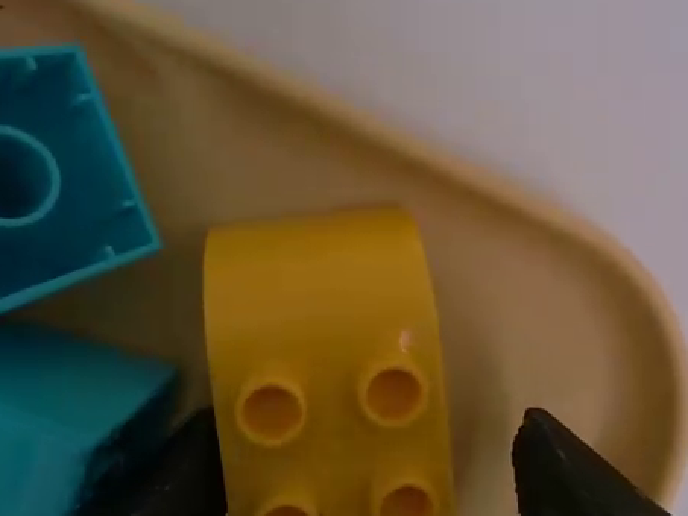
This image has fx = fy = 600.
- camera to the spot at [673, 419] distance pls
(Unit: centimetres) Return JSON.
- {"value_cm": 9.9}
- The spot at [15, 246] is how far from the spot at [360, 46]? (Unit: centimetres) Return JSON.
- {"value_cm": 6.1}
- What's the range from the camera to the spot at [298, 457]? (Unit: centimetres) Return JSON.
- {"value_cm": 7.9}
